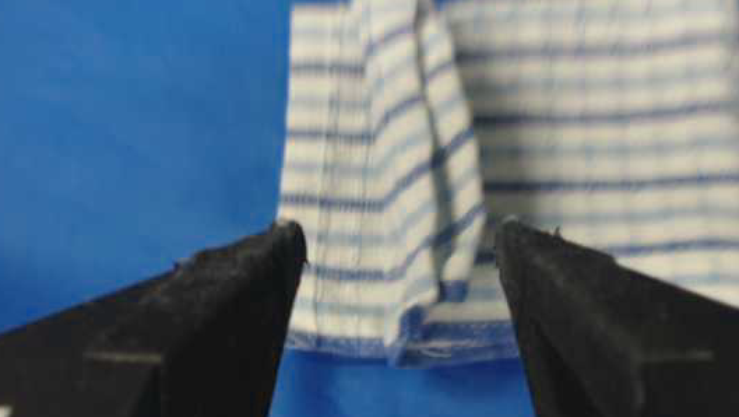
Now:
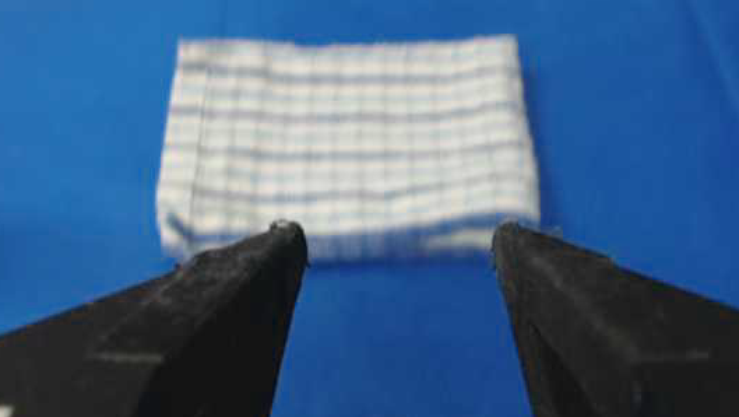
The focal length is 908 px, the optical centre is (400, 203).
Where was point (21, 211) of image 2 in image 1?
[105, 278]
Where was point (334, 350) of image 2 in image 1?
out of view
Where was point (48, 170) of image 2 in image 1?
[130, 212]
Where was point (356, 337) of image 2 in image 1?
out of view
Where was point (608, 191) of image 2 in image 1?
out of view
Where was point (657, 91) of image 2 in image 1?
out of view
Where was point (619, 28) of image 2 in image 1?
out of view
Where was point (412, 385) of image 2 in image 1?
out of view
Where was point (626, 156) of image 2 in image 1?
out of view
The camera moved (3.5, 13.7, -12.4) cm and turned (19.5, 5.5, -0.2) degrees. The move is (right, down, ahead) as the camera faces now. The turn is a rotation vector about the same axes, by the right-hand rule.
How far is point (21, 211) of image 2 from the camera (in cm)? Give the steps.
In image 1: (105, 278)
Lens distortion: small
With the camera's turn undone = (105, 278) rotated by (-19.5, -5.5, 0.2) degrees = (-30, 620)
Disparity in y = 620 - 211 = 409 px
Pixels from centre = 620 - 203 = 417 px
Depth = (focal length * move down - pixels from centre * move ahead) / disparity = (908 * 13.7 - 417 * (-12.4)) / 409 = (12439.6 - (-5170.8)) / 409 = 17610.4 / 409 = 43.1 cm
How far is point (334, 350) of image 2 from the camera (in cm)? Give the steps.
In image 1: out of view, so can't triangulate
Depth ~ 38.8 cm
